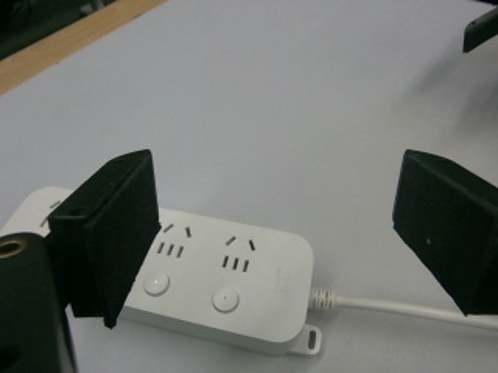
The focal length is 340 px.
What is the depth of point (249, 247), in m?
0.213
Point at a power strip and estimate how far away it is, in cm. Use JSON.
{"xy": [220, 291], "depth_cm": 19.5}
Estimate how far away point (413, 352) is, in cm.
20.3
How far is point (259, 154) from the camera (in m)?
0.300
